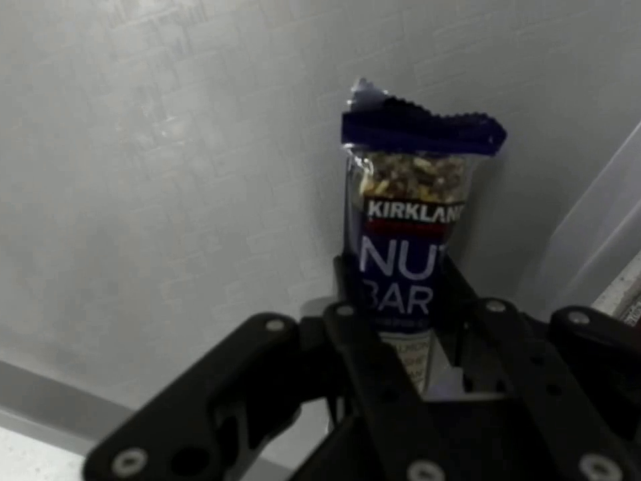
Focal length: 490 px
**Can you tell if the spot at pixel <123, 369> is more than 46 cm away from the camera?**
no

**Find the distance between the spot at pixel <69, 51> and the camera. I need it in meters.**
0.155 m

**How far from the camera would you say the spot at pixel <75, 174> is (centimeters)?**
17.3 cm

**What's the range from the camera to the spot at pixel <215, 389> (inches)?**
3.8 in

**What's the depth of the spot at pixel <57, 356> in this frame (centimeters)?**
20.6 cm

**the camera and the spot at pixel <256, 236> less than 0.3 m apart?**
yes

